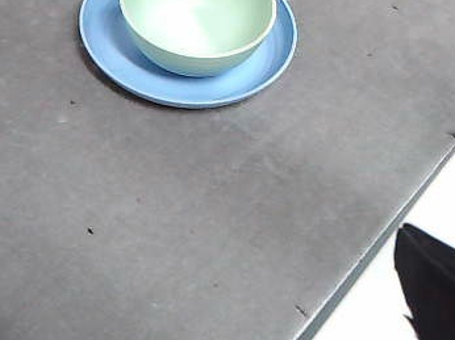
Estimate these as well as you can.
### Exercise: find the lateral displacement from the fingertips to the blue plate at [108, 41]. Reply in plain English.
Best guess: 2.5 in to the left.

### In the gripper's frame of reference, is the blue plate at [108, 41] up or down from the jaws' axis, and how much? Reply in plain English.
The gripper should go 2.7 in down.

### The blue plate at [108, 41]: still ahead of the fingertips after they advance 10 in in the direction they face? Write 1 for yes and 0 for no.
1

